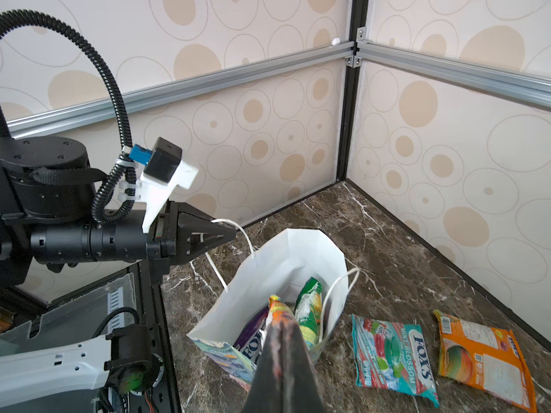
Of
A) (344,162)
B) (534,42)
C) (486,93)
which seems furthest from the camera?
(344,162)

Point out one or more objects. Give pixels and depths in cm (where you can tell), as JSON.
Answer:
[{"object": "teal packet", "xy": [393, 357], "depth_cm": 45.8}, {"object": "handle", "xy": [249, 243]}]

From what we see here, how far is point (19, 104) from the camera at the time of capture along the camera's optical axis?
42.2 cm

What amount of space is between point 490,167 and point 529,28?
0.232 m

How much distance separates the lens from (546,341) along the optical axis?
487mm

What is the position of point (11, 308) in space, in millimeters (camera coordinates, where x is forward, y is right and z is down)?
(598, -651, 235)

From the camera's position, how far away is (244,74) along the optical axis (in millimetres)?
542

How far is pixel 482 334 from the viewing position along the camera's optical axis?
46.5 centimetres

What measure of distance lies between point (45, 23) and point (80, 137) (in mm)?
362

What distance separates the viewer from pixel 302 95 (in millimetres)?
674

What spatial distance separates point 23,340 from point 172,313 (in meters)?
0.361

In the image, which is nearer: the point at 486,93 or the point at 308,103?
the point at 486,93

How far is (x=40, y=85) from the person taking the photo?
42.0cm

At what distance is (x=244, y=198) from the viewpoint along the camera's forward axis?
785 mm

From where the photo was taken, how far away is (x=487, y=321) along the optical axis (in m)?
0.510

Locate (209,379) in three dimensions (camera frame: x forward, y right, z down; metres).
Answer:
(0.499, -0.139, 0.343)

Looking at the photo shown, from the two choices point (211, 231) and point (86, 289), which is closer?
point (211, 231)

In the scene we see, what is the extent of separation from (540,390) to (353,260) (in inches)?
15.99
